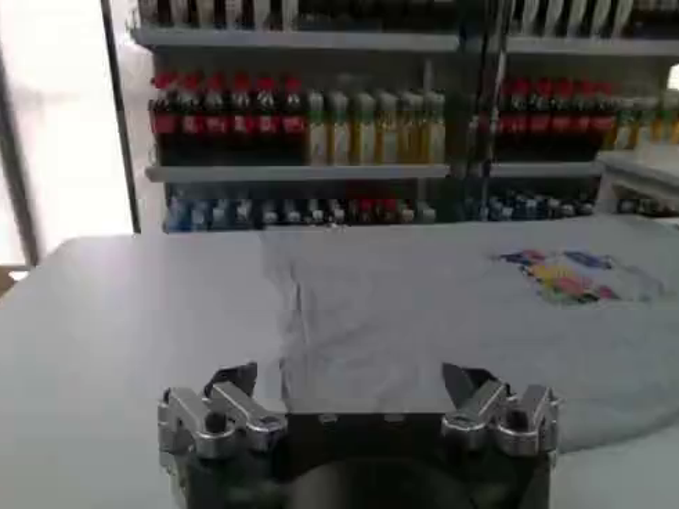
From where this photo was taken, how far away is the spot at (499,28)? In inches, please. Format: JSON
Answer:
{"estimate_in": 46.1}
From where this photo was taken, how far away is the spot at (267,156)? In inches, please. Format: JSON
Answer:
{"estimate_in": 52.8}
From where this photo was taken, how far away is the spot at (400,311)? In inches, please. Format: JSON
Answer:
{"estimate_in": 16.6}
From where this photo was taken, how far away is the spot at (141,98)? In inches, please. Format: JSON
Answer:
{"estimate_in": 49.2}
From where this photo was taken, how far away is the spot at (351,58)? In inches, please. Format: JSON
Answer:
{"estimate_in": 63.1}
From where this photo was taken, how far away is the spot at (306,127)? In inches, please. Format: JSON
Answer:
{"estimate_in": 52.3}
